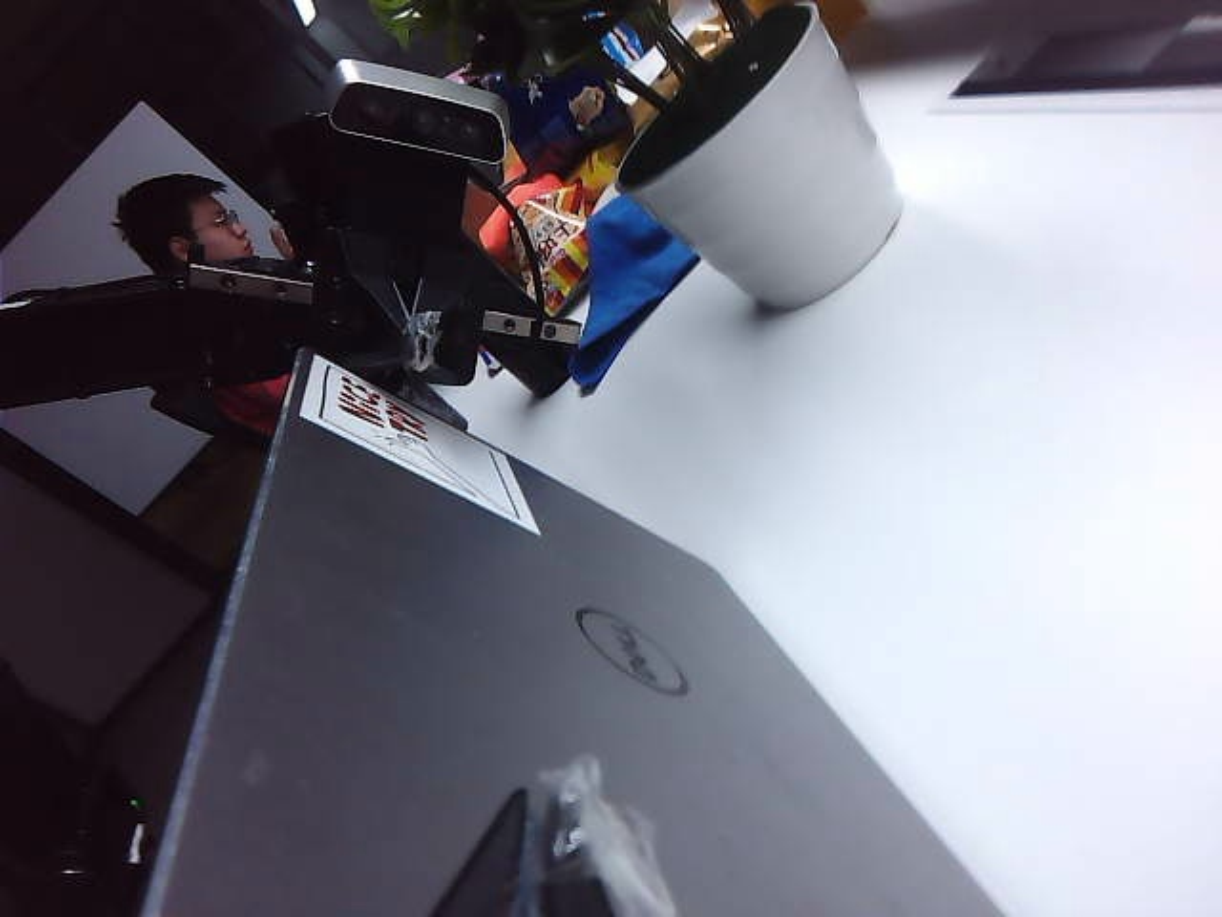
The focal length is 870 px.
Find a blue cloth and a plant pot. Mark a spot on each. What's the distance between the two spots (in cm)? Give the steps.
Blue cloth: at (638, 262), depth ≈ 85.5 cm
Plant pot: at (760, 167), depth ≈ 50.3 cm
Gap across the image ≈ 6.8 cm
Depth gap = 85.5 − 50.3 = 35.2 cm
Total distance = √(gap across the image² + depth gap²) = √(6.8² + 35.2²) = 35.9 cm
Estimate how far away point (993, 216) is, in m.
0.494
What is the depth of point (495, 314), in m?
0.405
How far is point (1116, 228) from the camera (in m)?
0.418
